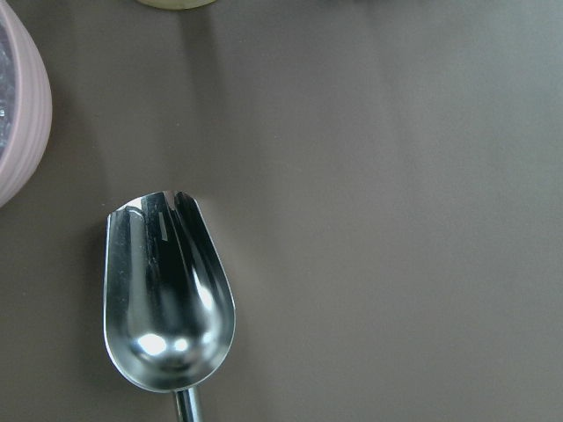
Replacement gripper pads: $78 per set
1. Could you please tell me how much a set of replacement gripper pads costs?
$78 per set
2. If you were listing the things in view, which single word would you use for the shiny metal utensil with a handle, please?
Scoop
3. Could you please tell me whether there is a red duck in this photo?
No, there isn't.
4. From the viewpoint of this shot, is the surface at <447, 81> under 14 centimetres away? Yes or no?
No.
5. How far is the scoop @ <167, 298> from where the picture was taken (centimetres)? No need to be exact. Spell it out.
Thirty-one centimetres.
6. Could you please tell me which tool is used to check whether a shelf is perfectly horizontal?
A spirit level
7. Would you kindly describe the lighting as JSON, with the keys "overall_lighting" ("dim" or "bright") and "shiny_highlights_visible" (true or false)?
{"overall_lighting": "dim", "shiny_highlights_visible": true}
